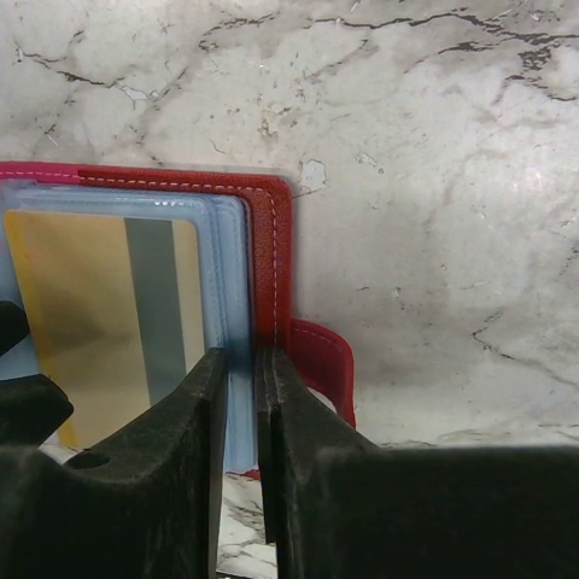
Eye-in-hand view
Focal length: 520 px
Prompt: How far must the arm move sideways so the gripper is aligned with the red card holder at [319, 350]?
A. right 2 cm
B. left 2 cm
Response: A

